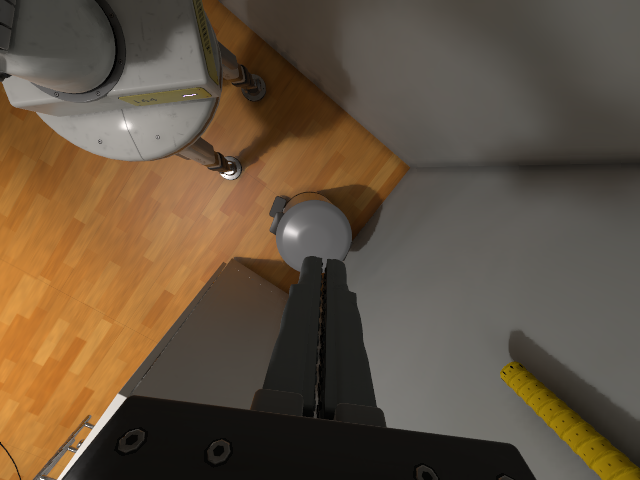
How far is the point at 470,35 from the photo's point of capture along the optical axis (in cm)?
40.8

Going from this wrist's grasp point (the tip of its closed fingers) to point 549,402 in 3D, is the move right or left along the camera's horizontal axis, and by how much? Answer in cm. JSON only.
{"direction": "right", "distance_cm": 23.9}

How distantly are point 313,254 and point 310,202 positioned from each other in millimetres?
166

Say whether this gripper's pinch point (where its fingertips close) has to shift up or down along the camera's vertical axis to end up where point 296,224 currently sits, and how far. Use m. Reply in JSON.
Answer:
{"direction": "up", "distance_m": 0.067}

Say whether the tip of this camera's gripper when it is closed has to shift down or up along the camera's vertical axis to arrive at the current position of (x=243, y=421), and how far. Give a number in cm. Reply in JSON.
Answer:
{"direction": "down", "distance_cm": 1.7}

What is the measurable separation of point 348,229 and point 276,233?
9.17 inches

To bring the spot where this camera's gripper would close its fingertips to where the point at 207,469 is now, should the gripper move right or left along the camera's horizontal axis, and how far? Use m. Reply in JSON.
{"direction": "left", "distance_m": 0.020}

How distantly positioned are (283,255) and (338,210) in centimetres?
23.0

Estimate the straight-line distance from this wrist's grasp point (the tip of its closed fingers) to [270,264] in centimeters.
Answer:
113.8

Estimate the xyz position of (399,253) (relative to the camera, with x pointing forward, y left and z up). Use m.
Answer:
(0.839, -0.244, -0.041)

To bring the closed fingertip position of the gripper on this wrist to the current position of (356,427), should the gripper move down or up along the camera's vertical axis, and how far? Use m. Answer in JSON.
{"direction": "down", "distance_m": 0.019}

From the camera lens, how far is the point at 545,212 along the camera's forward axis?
48.9cm

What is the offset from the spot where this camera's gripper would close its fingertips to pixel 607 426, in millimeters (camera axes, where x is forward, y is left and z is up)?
(109, -288, -170)

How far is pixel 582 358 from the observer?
32.4 cm

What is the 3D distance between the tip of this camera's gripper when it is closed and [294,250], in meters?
0.71

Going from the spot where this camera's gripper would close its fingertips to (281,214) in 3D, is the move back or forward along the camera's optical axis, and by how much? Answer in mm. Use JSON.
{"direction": "forward", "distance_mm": 701}

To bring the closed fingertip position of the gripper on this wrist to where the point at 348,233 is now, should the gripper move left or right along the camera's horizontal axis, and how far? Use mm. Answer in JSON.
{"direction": "right", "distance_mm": 91}

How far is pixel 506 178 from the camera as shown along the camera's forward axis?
0.63 metres

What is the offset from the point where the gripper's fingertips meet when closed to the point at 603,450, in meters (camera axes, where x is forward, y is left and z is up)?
(0.070, -0.244, -0.164)

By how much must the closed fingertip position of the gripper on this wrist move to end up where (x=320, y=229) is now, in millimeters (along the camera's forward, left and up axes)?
(690, 0, 51)
